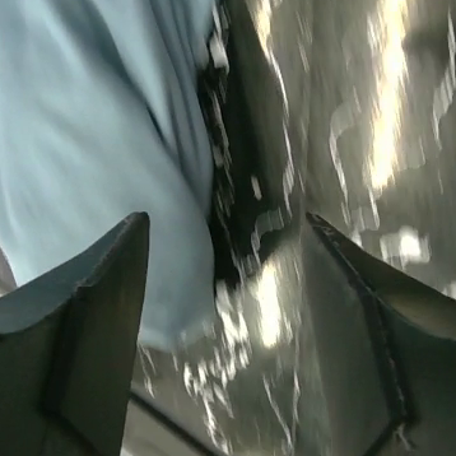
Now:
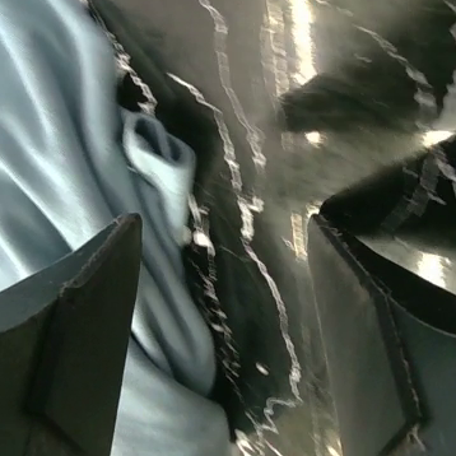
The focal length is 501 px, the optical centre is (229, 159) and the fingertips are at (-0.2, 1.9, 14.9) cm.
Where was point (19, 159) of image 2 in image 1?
out of view
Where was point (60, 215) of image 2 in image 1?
[110, 1]
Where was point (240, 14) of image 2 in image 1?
out of view
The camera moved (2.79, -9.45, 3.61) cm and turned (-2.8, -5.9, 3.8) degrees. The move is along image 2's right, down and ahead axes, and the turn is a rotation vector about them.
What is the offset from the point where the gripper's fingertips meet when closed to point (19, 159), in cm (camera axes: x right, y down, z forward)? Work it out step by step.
In image 1: out of view, so can't triangulate
Depth ~ 18.6 cm
Right of the camera = (x - centre x) * depth / focal length = (19 - 229) * 18.6 / 501 = -7.8 cm
Down from the camera = (y - centre y) * depth / focal length = (159 - 159) * 18.6 / 501 = 0.0 cm
From the fingertips = (right, down, depth) - fingertips = (-7.8, 0.0, 18.6) - (-0.2, 1.9, 14.9) = (-7.6, -1.9, 3.7) cm
Between the fingers? no
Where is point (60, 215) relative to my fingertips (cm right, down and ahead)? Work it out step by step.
In image 1: (110, 1)
Lens distortion: small
Without the rotation = (110, 1) rotated by (2.8, 5.9, -3.8) degrees = (151, -16)
Shift in y = -16 - 215 = -231 px
Pixels from centre = -16 - 159 = -175 px
Depth = (focal length * move down - pixels from centre * move ahead) / shift = (501 * (-9.45) - (-175) * 3.61) / (-231) = (-4734.45 - (-631.75)) / (-231) = -4102.7 / (-231) = 17.8 cm
Right of the camera = (x - centre x) * depth / focal length = (60 - 229) * 17.8 / 501 = -6.0 cm
Down from the camera = (y - centre y) * depth / focal length = (215 - 159) * 17.8 / 501 = 2.0 cm
From the fingertips = (right, down, depth) - fingertips = (-6.0, 2.0, 17.8) - (-0.2, 1.9, 14.9) = (-5.8, 0.1, 2.9) cm
Between the fingers? no
